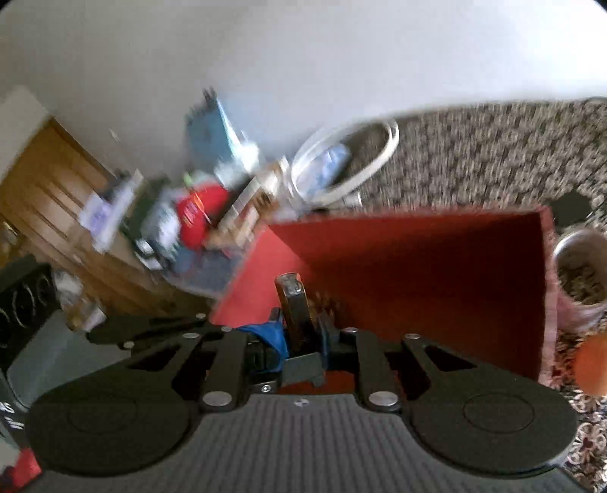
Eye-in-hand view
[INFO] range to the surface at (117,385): 2.0 inches
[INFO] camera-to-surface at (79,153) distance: 69.6 inches
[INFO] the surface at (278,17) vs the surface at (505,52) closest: the surface at (505,52)
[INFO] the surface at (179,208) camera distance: 28.3 inches
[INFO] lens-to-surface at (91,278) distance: 75.7 inches
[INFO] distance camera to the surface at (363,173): 18.6 inches
